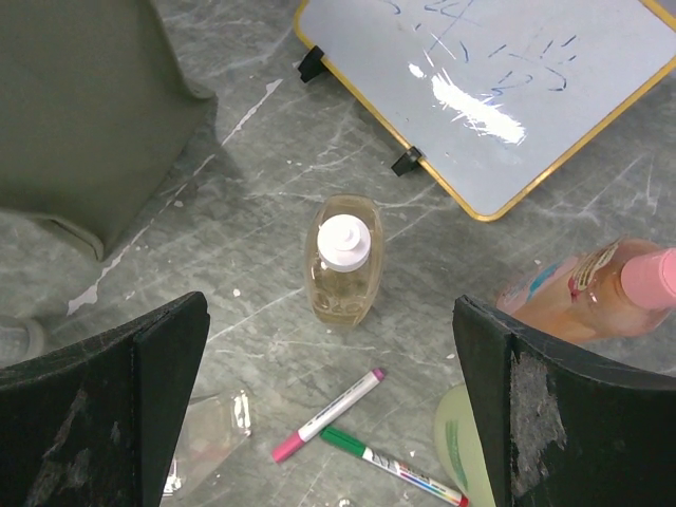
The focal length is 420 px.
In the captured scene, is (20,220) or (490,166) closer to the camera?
(490,166)

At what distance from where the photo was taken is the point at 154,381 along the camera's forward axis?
10.3 cm

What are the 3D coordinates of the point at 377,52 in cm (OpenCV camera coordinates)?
(3.1, -19.6, 40.8)

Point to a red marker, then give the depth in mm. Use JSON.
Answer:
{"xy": [329, 415], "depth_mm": 374}

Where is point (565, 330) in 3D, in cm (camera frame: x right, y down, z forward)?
(15.1, 5.5, 28.3)

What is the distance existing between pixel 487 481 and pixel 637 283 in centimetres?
14.5

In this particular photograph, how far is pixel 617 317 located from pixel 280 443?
0.958 ft

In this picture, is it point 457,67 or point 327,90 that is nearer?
point 457,67

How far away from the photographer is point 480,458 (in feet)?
0.856

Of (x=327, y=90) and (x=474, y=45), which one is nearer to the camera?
(x=474, y=45)

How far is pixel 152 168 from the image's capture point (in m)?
0.401

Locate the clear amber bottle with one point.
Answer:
(343,259)

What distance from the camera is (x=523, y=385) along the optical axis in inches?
3.77

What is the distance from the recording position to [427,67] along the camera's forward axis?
392 mm

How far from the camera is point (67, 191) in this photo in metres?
0.331

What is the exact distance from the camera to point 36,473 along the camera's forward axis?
0.065m

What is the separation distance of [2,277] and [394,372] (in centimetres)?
39.9

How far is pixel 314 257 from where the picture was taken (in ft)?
0.833

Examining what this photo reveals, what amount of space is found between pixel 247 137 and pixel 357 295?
0.259 metres

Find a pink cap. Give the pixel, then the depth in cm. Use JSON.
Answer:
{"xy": [651, 280], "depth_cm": 21.4}

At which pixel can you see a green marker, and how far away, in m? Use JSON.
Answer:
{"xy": [391, 465], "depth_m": 0.365}
